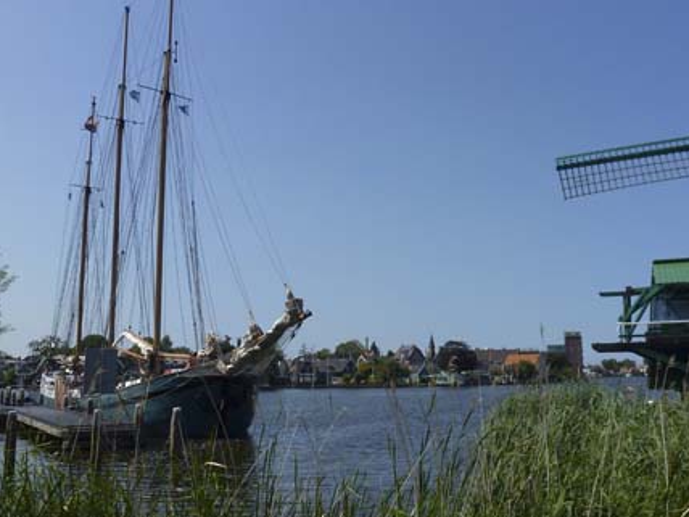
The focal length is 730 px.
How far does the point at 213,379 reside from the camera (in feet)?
91.1

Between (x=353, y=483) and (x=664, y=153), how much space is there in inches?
1324

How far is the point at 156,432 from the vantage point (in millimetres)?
27530

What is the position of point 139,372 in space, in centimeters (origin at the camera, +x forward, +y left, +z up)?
(3139, 845, -474)

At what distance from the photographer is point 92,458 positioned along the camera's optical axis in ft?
16.7

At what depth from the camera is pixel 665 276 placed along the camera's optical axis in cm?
2537

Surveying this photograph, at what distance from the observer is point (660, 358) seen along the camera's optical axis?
2596 cm

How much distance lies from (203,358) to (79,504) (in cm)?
2545

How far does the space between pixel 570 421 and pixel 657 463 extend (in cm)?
300

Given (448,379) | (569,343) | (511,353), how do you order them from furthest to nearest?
1. (511,353)
2. (569,343)
3. (448,379)

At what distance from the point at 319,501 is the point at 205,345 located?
88.5 feet

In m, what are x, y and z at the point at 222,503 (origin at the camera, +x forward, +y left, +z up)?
(4.59, 0.74, -1.49)

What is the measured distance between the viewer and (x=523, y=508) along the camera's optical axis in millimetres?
4825

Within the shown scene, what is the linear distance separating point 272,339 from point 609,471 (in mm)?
22759

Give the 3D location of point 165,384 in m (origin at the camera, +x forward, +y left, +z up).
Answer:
(27.47, 6.48, -4.57)

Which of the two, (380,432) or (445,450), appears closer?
(445,450)

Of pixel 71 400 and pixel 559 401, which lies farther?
pixel 71 400

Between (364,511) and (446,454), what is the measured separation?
830 millimetres

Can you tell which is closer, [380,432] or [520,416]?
[520,416]

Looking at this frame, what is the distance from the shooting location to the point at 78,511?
15.3 feet

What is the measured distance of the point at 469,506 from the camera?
4.57 meters

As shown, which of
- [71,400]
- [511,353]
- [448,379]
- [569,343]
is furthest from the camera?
[71,400]

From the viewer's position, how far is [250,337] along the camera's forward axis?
92.2 feet
